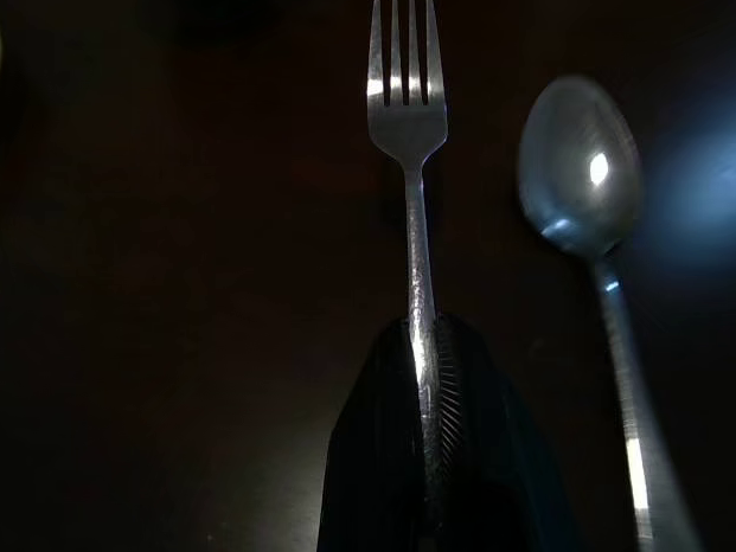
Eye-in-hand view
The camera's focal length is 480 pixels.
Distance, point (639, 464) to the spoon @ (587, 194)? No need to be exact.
0.07 meters

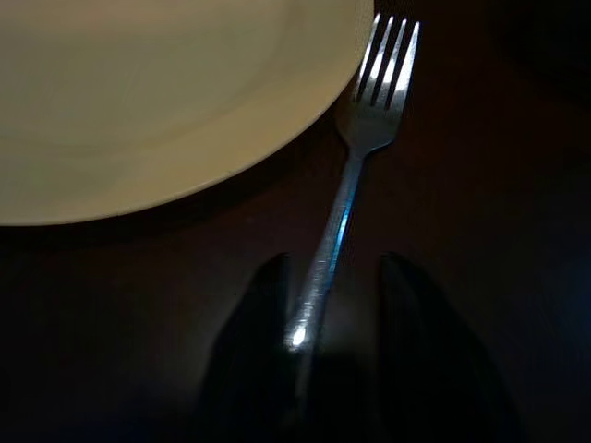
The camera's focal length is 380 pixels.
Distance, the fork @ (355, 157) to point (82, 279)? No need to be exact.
0.09 meters

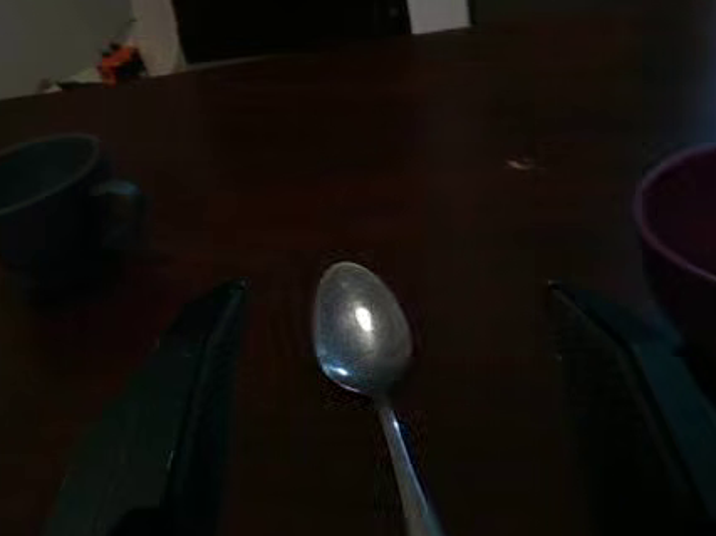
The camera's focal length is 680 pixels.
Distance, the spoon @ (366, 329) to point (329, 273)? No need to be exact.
0.07 meters

